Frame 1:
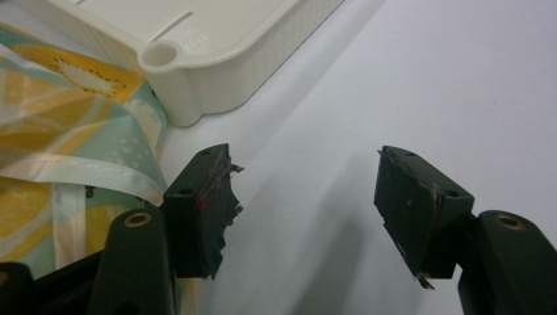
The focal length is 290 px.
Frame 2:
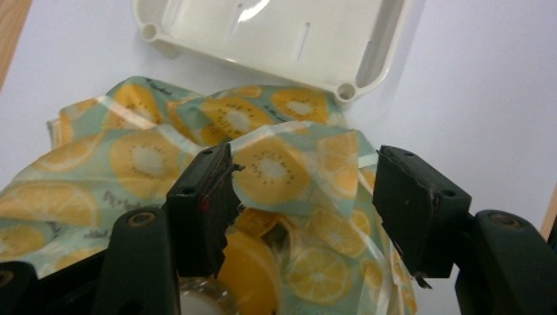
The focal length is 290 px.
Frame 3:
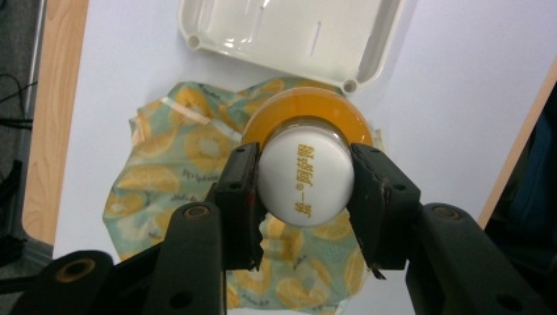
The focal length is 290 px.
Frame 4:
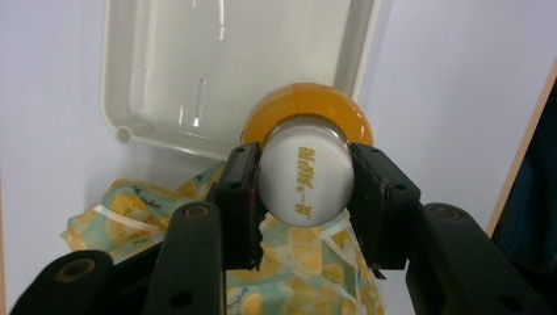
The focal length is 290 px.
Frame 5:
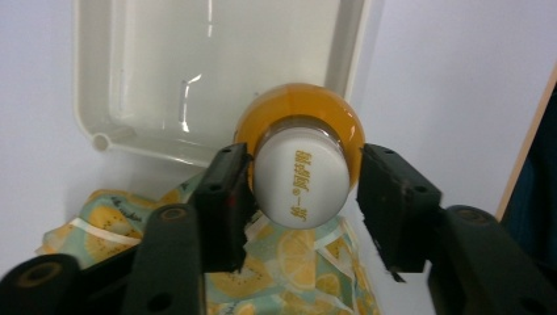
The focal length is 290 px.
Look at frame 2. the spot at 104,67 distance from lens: 10.6 in.
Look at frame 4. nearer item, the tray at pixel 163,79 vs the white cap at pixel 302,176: The white cap.
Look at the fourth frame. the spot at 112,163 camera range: 11.4 in.
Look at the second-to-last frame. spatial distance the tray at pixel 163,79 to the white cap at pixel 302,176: 8.6 in.
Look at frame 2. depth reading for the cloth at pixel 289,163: 6.8 in.
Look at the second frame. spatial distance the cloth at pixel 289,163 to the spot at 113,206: 4.4 in.
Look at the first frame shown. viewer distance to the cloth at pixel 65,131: 2.9 in.
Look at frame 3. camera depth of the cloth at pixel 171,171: 10.1 in.
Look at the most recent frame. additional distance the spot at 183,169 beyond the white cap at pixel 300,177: 6.6 in.
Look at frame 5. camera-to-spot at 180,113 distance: 9.8 in.
